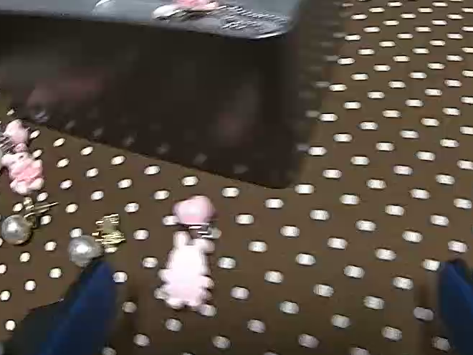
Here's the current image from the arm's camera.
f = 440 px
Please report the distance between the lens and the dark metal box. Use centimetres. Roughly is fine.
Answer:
12
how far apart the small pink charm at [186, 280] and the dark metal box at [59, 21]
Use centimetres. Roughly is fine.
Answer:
9
